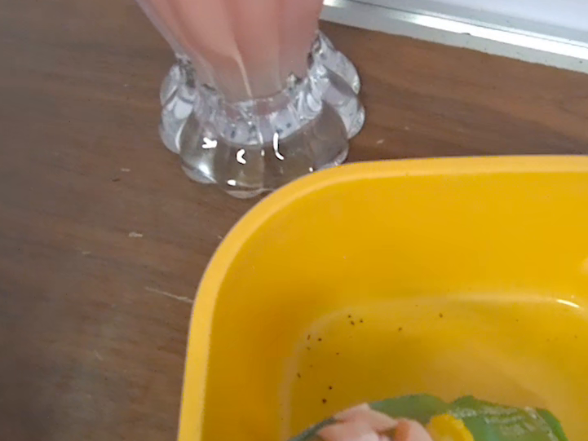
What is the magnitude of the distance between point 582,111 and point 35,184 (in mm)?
264

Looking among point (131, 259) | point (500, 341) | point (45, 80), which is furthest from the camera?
point (45, 80)

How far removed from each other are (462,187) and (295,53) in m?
0.084

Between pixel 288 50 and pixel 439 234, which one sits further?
pixel 288 50

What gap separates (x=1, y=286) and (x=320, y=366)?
5.37 inches

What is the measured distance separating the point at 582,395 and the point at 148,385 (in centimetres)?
16.3

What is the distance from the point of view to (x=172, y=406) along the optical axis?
0.661 feet

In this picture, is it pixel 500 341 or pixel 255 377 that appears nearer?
pixel 255 377

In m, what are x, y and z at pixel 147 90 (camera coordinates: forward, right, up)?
(0.292, -0.072, 0.058)

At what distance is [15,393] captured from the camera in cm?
20.8

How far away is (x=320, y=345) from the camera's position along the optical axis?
20.7cm

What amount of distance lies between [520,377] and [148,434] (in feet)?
0.457

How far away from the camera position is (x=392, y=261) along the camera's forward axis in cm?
20.2

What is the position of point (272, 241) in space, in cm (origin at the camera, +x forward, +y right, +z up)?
(17.5, -0.6, -0.8)

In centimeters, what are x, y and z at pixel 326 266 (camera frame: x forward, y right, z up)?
(19.8, 1.3, -1.7)

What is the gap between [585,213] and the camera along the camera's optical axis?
181 millimetres

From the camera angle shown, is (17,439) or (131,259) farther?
(131,259)

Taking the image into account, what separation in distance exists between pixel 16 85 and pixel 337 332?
8.12 inches

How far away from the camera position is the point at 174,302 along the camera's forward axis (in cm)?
22.6

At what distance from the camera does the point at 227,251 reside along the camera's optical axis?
16.1 centimetres

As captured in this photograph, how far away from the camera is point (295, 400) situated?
0.642 feet

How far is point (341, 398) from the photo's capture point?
0.639 ft

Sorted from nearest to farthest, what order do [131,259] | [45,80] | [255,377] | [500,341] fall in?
[255,377] < [500,341] < [131,259] < [45,80]
